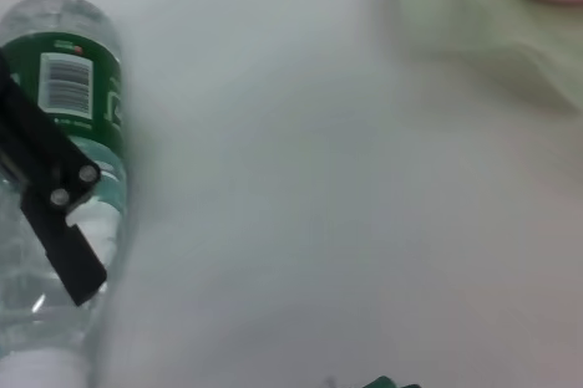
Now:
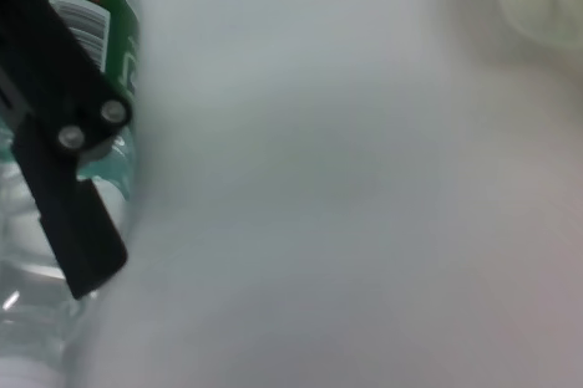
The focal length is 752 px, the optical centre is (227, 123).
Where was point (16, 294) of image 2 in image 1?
[42, 298]
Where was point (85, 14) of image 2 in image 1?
[71, 67]
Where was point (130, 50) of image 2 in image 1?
[113, 89]
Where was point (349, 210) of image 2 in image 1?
[307, 199]
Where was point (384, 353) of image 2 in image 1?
[339, 313]
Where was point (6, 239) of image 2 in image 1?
[28, 258]
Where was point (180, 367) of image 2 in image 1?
[179, 341]
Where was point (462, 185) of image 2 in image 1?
[398, 168]
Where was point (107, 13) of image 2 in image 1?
[90, 62]
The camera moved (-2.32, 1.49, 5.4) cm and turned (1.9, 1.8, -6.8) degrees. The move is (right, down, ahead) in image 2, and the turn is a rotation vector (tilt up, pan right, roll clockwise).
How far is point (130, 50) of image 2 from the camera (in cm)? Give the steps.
In image 1: (113, 89)
Lens distortion: small
Without the rotation = (113, 89) rotated by (-1.9, -1.8, 6.8) degrees = (92, 99)
Shift in y = 99 - 50 = 49 px
Pixels from centre = 99 - 123 = -24 px
Depth = (focal length * move down - pixels from centre * move ahead) / shift = (752 * 1.49 - (-24) * 5.4) / 49 = (1120.48 - (-129.6)) / 49 = 1250.08 / 49 = 25.5 cm
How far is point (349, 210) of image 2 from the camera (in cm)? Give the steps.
In image 1: (307, 199)
Lens distortion: small
Without the rotation = (307, 199) rotated by (-1.9, -1.8, 6.8) degrees = (272, 232)
Shift in x = 272 - 349 = -77 px
Pixels from centre = 272 - 227 = 45 px
Depth = (focal length * move right - pixels from centre * move ahead) / shift = (752 * (-2.32) - 45 * 5.4) / (-77) = (-1744.64 - 243) / (-77) = -1987.64 / (-77) = 25.8 cm
